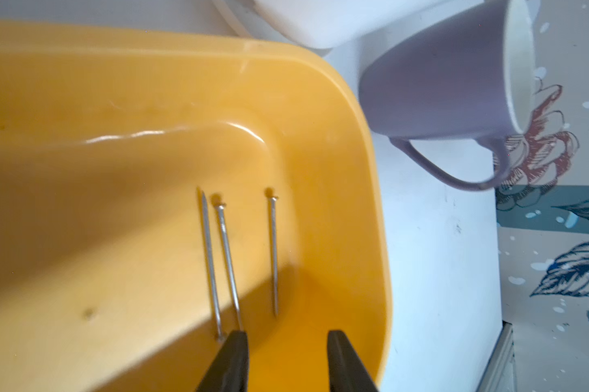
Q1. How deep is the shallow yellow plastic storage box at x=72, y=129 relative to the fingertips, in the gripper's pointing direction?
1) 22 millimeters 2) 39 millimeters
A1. 2

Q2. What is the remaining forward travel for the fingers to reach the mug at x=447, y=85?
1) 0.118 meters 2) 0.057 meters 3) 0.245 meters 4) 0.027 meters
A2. 1

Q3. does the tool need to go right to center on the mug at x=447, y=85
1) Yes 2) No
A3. 1

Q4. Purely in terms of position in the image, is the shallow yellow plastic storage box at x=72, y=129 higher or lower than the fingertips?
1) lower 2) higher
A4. 2

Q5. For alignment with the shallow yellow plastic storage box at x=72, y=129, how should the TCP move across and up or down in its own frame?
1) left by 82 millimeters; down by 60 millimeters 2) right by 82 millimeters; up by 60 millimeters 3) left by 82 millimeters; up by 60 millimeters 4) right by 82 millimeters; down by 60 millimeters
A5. 3

